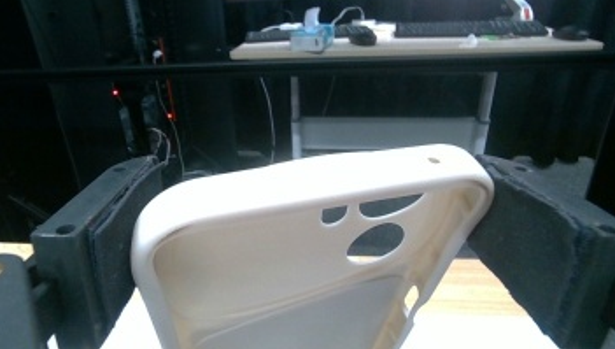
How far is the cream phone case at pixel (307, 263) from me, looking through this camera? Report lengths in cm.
Approximately 9.1 cm.
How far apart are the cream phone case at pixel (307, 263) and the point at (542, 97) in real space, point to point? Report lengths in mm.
Approximately 2166 mm.
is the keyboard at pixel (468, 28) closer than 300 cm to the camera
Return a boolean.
True
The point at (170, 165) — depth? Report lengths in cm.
Approximately 200.0 cm.
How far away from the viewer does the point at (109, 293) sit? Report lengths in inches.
Approximately 2.8 in.
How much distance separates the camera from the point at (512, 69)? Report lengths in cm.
Approximately 93.6 cm.
